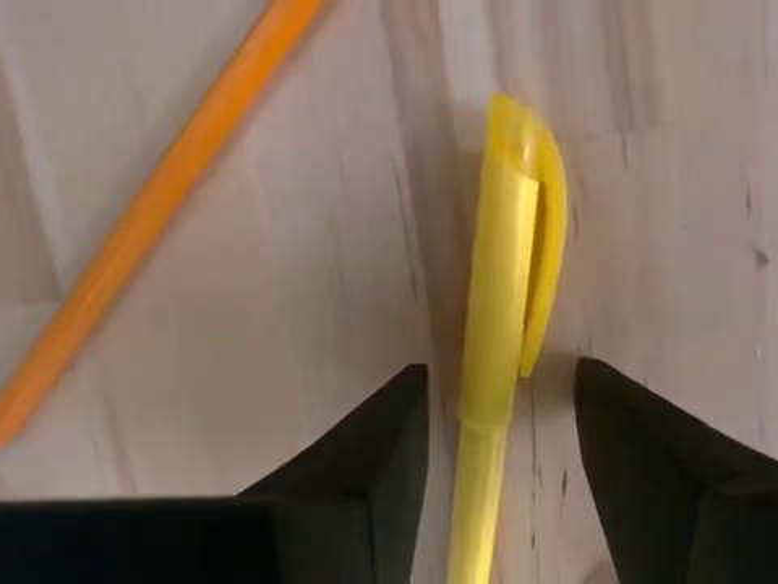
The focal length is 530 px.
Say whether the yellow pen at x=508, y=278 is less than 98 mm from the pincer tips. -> Yep.
